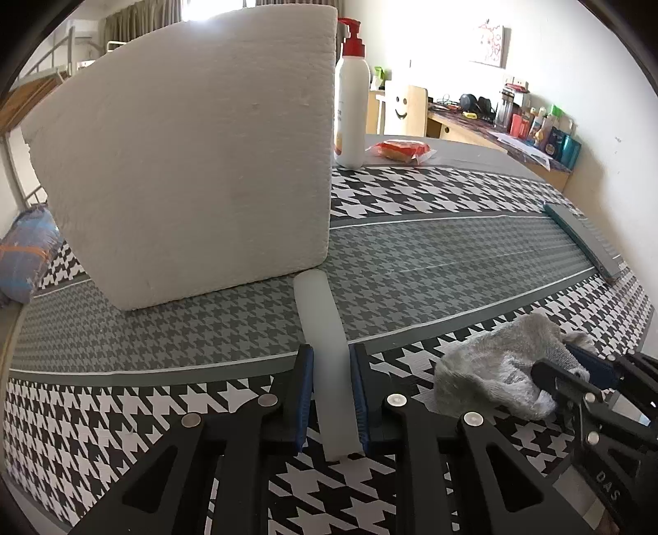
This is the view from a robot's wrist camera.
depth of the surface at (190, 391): 11.4 cm
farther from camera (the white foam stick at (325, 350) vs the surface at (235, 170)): the white foam stick at (325, 350)
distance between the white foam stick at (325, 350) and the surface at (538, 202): 40.9 cm
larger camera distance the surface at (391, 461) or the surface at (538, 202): the surface at (538, 202)
